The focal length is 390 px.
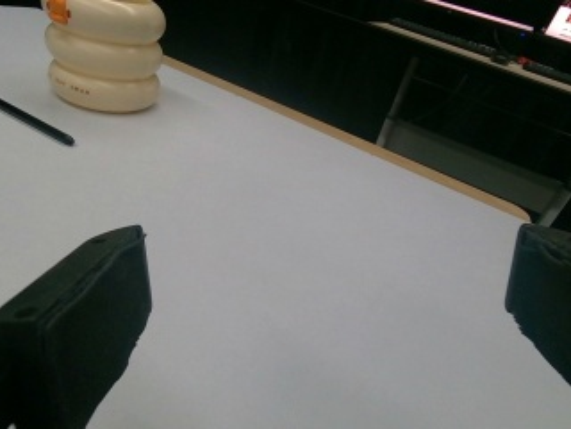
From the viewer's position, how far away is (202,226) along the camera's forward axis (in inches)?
10.56

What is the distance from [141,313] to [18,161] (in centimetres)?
25.0

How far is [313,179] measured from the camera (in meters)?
0.37

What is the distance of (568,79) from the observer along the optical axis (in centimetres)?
121.6

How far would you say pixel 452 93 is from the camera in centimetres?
164.9

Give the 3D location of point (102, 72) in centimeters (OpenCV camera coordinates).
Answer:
(-16.5, -12.9, 35.2)

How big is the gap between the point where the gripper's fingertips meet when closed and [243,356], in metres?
0.10

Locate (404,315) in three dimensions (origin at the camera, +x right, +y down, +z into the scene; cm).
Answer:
(7.6, 6.4, 24.6)

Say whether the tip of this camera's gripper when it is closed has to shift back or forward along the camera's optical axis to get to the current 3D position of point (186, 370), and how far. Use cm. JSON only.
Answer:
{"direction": "forward", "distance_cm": 6.4}

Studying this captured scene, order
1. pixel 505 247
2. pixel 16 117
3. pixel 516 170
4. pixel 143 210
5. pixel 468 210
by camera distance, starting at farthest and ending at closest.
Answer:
pixel 516 170
pixel 468 210
pixel 505 247
pixel 16 117
pixel 143 210

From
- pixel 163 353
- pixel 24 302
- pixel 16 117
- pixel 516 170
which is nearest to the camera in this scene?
pixel 24 302

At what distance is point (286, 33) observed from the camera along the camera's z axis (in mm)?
1571

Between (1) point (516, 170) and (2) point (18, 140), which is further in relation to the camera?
(1) point (516, 170)

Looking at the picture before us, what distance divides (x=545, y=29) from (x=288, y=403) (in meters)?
1.69

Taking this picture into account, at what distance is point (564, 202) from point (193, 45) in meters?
1.68

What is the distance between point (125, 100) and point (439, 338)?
0.34 m

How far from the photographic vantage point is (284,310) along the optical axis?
223mm

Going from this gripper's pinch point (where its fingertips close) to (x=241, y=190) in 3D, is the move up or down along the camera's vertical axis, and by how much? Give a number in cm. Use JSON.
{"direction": "up", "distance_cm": 2.8}

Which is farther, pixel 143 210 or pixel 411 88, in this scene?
pixel 411 88

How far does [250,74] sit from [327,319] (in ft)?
5.33

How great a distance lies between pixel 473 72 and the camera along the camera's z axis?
3.674ft

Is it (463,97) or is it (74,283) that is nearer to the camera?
(74,283)

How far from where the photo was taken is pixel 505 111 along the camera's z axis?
159.0 cm

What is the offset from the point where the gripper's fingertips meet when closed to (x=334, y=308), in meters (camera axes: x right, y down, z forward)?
(0.019, 0.048, 0.123)

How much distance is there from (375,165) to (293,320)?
273mm

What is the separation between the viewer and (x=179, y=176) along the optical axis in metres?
0.32

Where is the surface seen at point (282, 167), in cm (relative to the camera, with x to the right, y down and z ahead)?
(-0.2, -4.6, 37.7)
